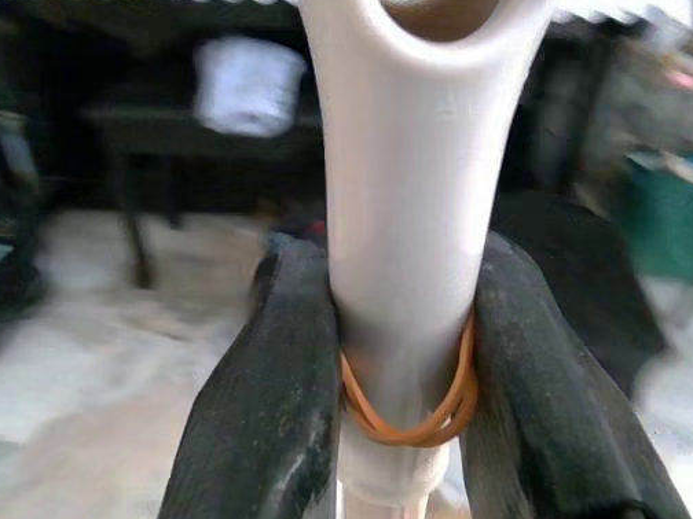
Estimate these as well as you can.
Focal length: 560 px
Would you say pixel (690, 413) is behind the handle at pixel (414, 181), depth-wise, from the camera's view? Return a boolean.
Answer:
True
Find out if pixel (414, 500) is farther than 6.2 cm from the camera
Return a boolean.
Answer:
True
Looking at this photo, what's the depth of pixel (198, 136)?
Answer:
101.6 cm.
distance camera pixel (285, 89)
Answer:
100.1 cm.
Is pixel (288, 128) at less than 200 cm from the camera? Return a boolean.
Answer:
True
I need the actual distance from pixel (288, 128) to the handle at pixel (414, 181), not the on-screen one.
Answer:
96.4 cm.
